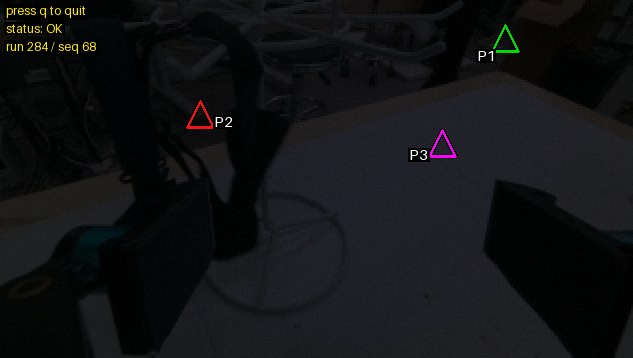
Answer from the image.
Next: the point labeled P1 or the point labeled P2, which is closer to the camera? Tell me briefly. It's the point labeled P2.
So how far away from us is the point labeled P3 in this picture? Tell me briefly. I'd say 46 cm.
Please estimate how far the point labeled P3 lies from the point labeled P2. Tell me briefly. Somewhere around 137 cm.
